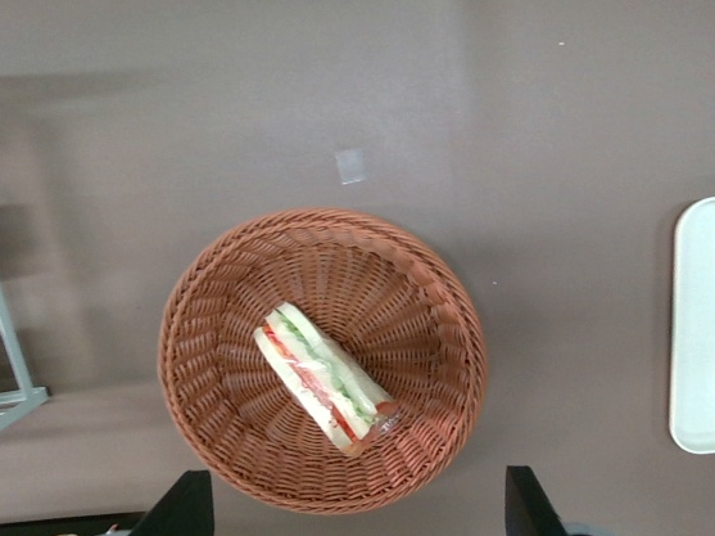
Query: Determine whether the basket is narrower than 30in. Return a boolean.
Result: True
Query: If I'm looking through this camera, how far away is the basket?
Result: 19.7in.
